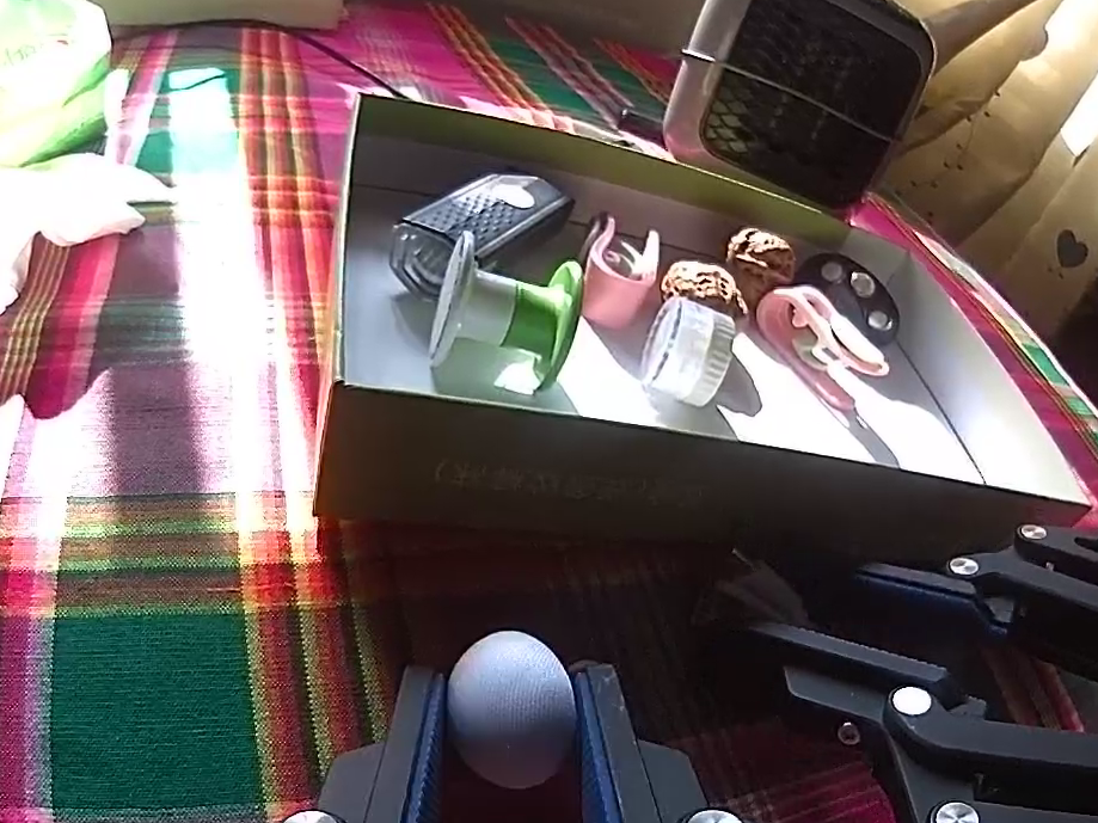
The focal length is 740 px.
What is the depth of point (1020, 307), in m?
0.779
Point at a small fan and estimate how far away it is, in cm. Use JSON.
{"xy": [807, 84], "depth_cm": 28.4}
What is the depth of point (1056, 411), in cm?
32.5
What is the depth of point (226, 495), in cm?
14.3
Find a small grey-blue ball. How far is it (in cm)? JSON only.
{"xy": [509, 722], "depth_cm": 10.7}
